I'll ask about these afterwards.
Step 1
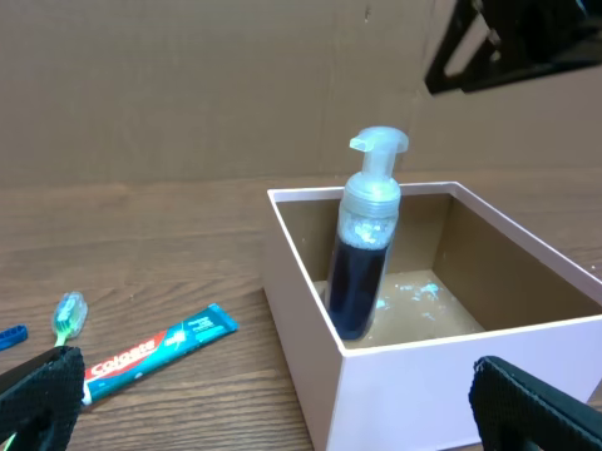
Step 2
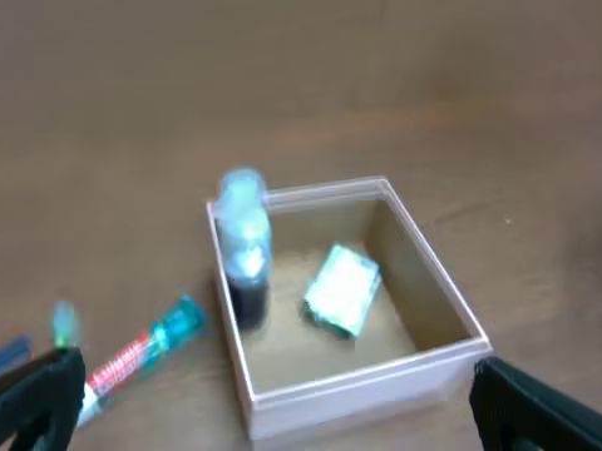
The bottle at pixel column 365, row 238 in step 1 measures 0.041 m across.
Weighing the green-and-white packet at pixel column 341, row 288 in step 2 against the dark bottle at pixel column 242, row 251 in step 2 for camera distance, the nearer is the dark bottle.
